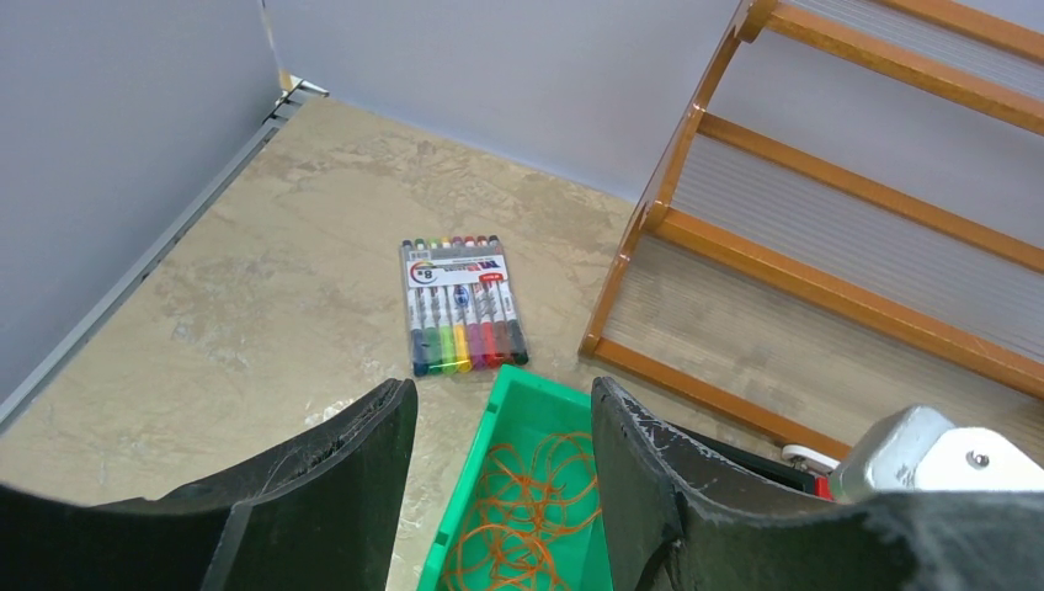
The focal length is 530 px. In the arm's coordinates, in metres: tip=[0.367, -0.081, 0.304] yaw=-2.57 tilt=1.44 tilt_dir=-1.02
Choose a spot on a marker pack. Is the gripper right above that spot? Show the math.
Marker pack: pixel (461, 301)
Spot straight below the gripper: (455, 538)
Gap right in the image ≈ -0.008 m
Gap up in the image ≈ 0.212 m
Image right, in the arm's axes = (cos(yaw), sin(yaw)) = (cos(-2.57), sin(-2.57)) = (-0.841, -0.541)
Image up, in the arm's axes = (-sin(yaw), cos(yaw)) = (0.541, -0.841)
Move = gap right · image right + gap up · image up = -0.008 · (-0.841, -0.541) + 0.212 · (0.541, -0.841) = (0.121, -0.174) m
New position = tip + move = (0.367, -0.081) + (0.121, -0.174) = (0.488, -0.255) m
Length of the move = √(0.121² + (-0.174)²) = 0.212 m
Lined up (within 0.02 m)? 0.212 ≥ 0.02, so no
